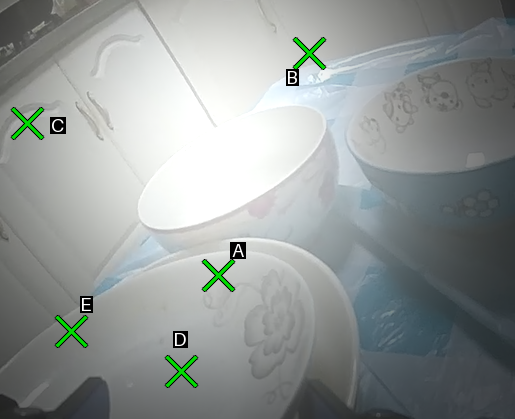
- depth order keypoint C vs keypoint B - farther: keypoint B
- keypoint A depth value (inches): 7
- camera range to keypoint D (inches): 7
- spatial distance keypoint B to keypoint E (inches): 47
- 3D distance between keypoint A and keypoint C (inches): 41
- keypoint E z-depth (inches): 8
